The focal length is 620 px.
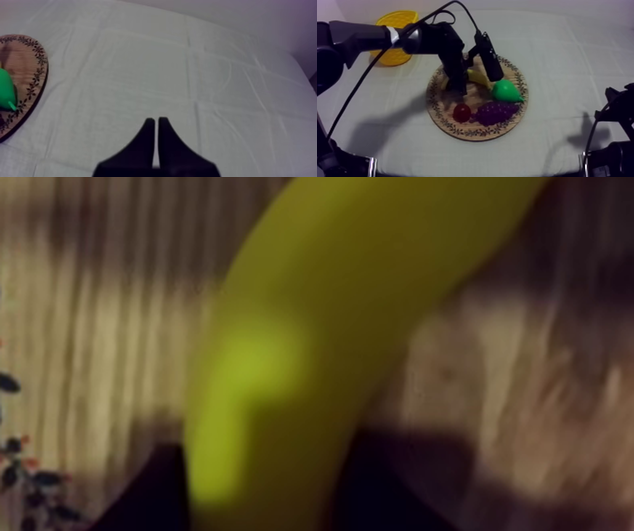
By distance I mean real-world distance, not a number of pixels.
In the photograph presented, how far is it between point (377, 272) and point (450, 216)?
0.02 m

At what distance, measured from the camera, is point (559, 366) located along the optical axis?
0.14 metres

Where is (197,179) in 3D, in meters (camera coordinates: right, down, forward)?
(-0.026, -0.039, 0.132)

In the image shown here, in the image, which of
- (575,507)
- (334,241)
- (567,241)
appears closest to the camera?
(334,241)

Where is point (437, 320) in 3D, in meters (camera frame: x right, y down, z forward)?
(0.027, -0.008, 0.139)

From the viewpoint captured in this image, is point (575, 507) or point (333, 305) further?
point (575, 507)

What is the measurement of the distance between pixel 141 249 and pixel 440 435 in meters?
0.08

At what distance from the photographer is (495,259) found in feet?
0.44

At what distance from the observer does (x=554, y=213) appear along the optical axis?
5.05 inches

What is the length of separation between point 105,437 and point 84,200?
60 millimetres

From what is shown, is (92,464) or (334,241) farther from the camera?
(92,464)

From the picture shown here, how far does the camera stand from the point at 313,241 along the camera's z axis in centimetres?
10.3

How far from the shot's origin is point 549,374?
0.462 feet

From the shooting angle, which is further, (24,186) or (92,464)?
(92,464)

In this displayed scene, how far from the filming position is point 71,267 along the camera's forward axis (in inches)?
5.44

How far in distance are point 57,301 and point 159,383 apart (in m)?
0.03

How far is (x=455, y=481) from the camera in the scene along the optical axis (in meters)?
0.15

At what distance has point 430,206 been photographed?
0.11 m

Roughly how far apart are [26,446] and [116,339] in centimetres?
4.1

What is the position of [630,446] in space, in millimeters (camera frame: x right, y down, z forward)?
(81, 24, 144)

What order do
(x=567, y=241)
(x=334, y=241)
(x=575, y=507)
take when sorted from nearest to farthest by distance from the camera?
(x=334, y=241) < (x=567, y=241) < (x=575, y=507)

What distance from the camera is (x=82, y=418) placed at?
5.88 inches

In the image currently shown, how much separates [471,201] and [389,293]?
2.3 centimetres
